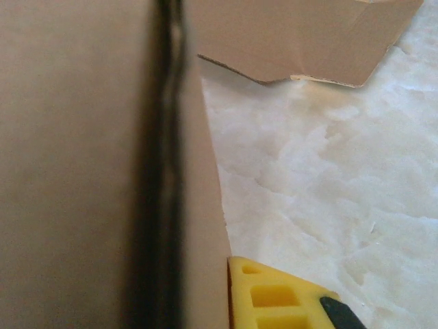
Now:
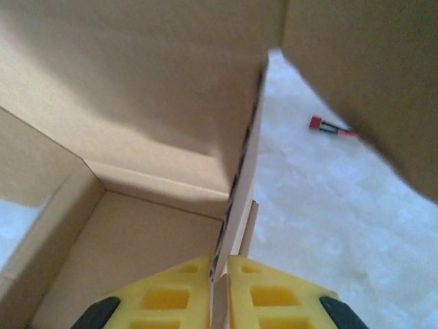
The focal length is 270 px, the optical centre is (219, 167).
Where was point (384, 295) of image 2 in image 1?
out of view
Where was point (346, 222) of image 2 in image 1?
out of view
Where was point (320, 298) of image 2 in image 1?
on the gripper
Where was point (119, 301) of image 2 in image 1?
on the gripper
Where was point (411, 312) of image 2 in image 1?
out of view
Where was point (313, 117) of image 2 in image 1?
out of view
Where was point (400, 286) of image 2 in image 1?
out of view
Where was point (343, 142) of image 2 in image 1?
out of view
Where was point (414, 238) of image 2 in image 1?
out of view
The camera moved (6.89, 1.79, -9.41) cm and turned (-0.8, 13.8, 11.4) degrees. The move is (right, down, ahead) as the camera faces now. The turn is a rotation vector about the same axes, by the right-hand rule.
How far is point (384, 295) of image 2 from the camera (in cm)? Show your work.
Match in image 1: out of view, so can't triangulate
Depth by eye ≈ 20.7 cm
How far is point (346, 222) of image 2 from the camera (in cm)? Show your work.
Match in image 1: out of view, so can't triangulate
Depth by eye ≈ 23.9 cm
